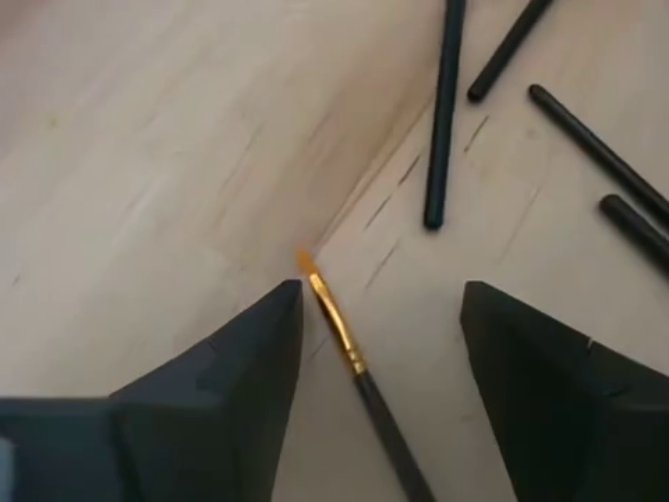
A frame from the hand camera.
**Tell me the gap between the fingertips and the orange-tipped brush at <349, 342>. (in centimetres) A rough figure will do. Leave out the unit.**
1

